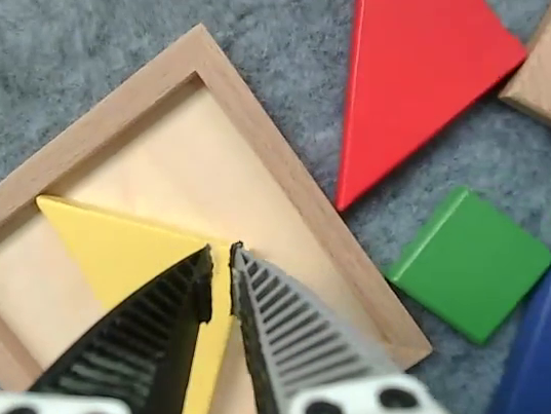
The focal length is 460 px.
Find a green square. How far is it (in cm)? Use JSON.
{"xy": [470, 264], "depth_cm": 13.8}
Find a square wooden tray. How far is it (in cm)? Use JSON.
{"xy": [181, 149], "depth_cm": 14.6}
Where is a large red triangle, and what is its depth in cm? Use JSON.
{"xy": [432, 46], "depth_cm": 13.1}
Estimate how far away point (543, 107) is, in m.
0.131
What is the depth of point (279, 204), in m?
0.146
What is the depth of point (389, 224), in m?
0.148
